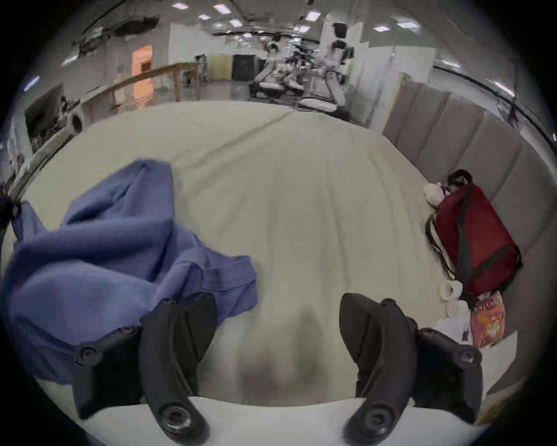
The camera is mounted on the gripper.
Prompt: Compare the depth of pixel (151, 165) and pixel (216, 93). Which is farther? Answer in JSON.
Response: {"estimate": "pixel (216, 93)"}

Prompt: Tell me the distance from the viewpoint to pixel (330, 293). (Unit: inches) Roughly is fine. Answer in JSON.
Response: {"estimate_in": 6}

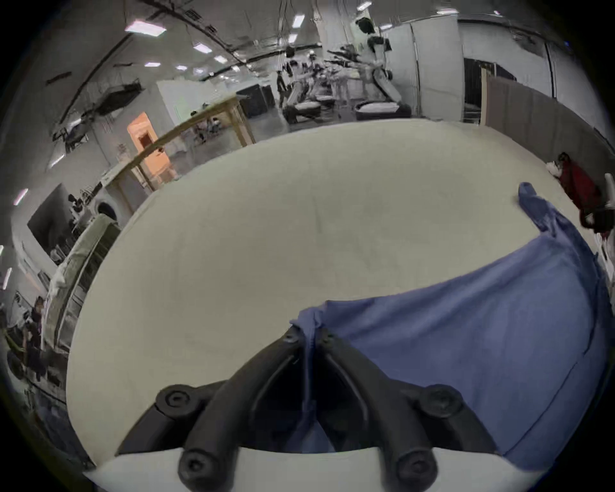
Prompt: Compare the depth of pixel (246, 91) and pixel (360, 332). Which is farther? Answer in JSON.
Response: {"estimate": "pixel (246, 91)"}

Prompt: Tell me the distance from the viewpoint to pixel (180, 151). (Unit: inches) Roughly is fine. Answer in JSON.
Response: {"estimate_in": 192}

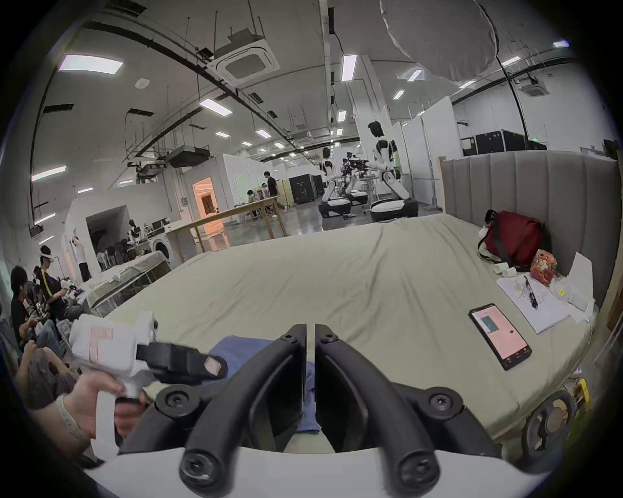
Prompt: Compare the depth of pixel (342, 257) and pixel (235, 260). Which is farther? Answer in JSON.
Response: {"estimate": "pixel (235, 260)"}

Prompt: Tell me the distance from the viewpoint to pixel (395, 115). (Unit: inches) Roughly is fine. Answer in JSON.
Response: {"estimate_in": 258}

